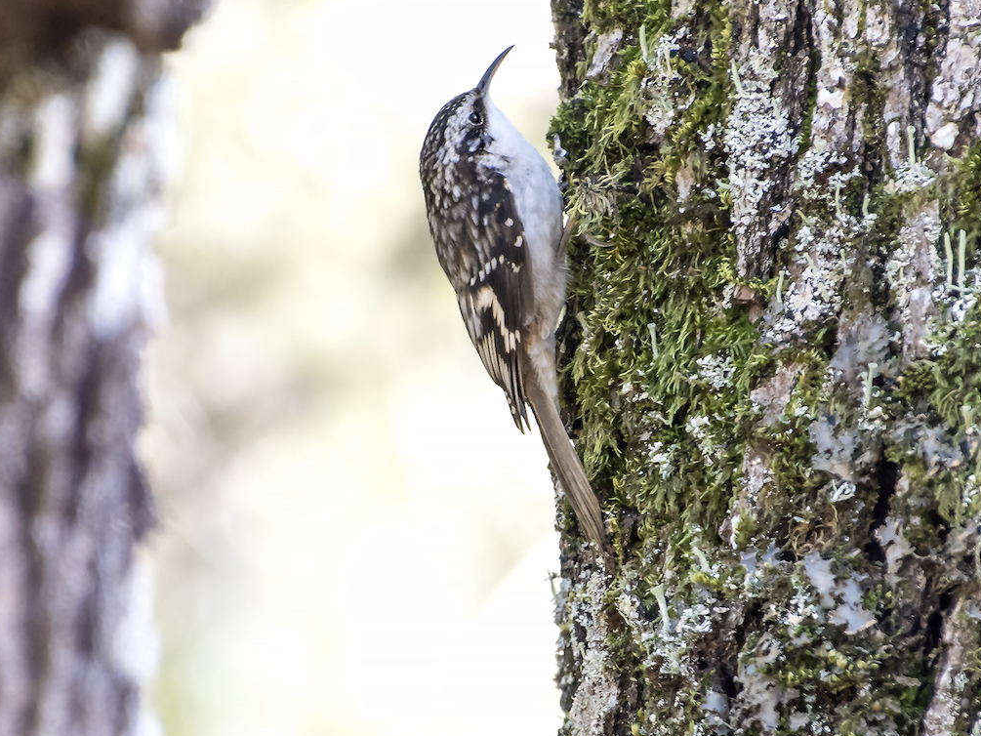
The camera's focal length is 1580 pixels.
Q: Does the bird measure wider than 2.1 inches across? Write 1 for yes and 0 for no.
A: 0
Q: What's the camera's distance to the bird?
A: The bird sits about 15.0 inches away.
